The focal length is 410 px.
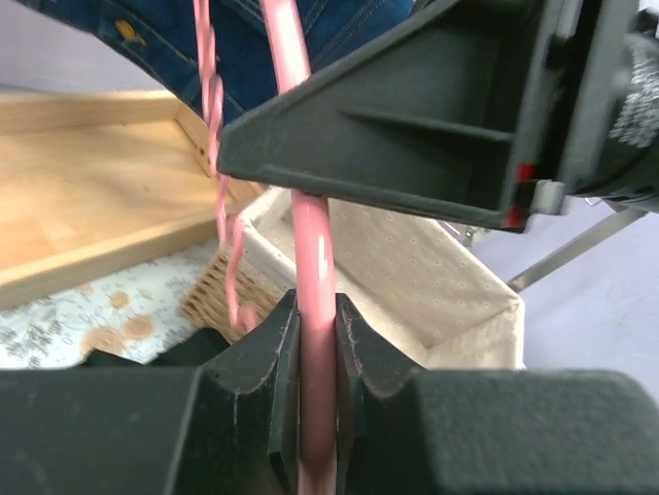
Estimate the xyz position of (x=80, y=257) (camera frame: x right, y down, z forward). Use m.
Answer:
(-0.241, 0.006, 0.401)

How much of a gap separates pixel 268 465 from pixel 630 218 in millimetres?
552

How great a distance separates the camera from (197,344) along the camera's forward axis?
0.431 meters

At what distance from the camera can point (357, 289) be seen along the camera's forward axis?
2.123 ft

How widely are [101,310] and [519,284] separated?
21.18 inches

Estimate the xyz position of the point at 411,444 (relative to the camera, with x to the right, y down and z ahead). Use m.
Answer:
(0.008, 0.018, 0.037)

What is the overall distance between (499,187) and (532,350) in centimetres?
85.1

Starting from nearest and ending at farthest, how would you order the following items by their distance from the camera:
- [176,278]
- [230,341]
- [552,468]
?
[552,468]
[230,341]
[176,278]

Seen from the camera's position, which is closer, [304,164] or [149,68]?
[304,164]

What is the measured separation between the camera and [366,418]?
4.7 centimetres

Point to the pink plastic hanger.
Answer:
[314, 258]

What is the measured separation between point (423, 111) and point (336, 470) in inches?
4.11

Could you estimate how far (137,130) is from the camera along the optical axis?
60.2cm

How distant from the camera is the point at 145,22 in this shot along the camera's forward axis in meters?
0.365

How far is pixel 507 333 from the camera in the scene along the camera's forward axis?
20.63 inches

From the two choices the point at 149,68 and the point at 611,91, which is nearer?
the point at 611,91

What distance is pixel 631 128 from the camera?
12.9 cm

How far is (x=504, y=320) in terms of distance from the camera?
549 millimetres
